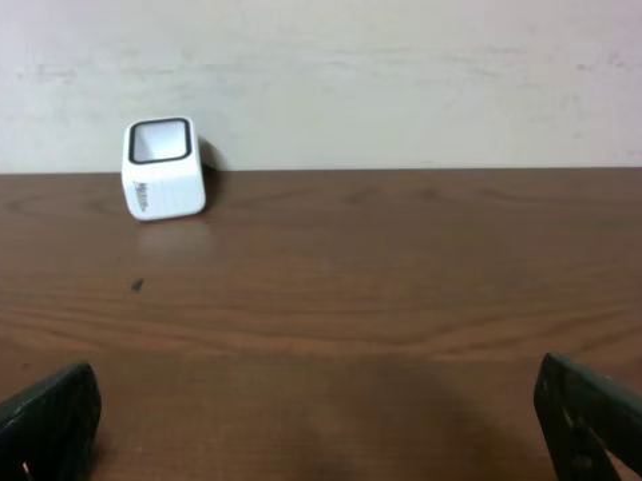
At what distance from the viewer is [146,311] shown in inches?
14.38

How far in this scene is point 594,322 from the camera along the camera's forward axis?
0.340 meters

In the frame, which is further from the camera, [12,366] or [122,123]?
[122,123]

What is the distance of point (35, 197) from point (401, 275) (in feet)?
1.622

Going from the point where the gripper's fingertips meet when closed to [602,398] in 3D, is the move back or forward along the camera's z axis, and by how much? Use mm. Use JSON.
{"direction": "back", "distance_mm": 18}

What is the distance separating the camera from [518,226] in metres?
0.465

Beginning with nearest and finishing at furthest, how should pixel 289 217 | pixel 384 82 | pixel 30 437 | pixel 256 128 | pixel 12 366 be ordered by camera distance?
pixel 30 437
pixel 12 366
pixel 289 217
pixel 384 82
pixel 256 128

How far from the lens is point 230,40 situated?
527mm

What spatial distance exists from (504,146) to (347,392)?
42.7 cm

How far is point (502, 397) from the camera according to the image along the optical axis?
28.4 centimetres

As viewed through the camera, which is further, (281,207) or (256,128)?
(256,128)

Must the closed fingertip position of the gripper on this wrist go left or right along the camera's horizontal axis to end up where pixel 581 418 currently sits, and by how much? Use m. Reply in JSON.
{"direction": "right", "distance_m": 0.051}

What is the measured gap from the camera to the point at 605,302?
1.180 ft

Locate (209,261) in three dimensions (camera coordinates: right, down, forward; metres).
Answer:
(-0.111, 0.021, 0.428)

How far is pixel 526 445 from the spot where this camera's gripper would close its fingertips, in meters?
0.220

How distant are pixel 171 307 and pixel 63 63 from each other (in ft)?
1.339

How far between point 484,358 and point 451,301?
64 mm

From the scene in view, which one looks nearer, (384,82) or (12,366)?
(12,366)

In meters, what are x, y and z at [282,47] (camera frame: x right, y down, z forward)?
(-0.047, -0.236, 0.527)

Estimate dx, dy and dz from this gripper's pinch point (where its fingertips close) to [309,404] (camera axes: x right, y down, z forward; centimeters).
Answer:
(-0.5, 7.3, 18.9)

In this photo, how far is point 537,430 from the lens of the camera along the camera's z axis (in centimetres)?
26.3

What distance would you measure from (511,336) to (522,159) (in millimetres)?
335

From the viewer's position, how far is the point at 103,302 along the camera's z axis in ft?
1.237

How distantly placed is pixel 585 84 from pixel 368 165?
0.277m

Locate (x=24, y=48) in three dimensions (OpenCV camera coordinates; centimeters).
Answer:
(-38.9, -25.2, 55.2)

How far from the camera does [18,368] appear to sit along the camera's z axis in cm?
31.5

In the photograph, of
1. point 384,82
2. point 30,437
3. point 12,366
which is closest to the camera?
point 30,437
